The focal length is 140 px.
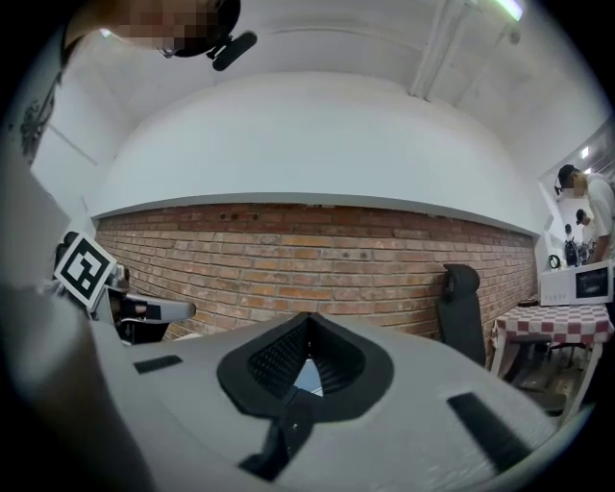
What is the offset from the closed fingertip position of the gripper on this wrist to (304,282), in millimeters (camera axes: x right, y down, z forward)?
(-16, 117, 503)

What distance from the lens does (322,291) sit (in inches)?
23.48

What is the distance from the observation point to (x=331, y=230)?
26.25 inches

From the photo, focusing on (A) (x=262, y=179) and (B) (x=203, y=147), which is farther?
(B) (x=203, y=147)

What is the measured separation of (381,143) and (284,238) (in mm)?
709

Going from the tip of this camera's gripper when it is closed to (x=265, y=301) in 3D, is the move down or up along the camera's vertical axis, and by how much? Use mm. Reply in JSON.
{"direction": "down", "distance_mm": 204}

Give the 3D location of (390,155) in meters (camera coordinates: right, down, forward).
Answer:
(0.411, -0.444, 0.612)

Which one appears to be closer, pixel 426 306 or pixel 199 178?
pixel 426 306

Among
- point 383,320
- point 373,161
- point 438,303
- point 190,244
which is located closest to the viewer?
point 438,303

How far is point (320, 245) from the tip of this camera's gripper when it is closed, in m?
0.548

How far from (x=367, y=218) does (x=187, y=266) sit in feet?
3.183

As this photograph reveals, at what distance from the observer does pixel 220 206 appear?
28.47 inches

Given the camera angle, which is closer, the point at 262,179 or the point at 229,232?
the point at 262,179

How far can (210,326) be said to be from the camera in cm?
55.7

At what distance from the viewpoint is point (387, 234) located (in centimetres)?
65.1

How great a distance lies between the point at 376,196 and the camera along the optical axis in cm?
55.3

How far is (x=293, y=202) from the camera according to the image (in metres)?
0.649

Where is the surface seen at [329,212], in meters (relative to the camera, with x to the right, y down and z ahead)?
(0.095, -0.145, 0.689)

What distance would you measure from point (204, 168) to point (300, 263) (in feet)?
2.399

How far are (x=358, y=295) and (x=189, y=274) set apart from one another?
847mm

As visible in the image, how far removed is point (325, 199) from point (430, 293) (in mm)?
683

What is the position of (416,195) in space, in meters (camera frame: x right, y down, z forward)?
(0.484, -0.213, 0.550)

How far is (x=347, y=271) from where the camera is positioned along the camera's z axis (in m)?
0.615

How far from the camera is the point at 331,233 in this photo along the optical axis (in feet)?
2.173

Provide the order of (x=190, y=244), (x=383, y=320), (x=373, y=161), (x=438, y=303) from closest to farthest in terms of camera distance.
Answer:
1. (x=438, y=303)
2. (x=383, y=320)
3. (x=373, y=161)
4. (x=190, y=244)

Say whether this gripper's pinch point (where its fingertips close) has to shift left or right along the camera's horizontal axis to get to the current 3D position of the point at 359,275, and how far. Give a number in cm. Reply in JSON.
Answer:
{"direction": "right", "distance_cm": 22.9}

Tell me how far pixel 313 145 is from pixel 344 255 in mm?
552
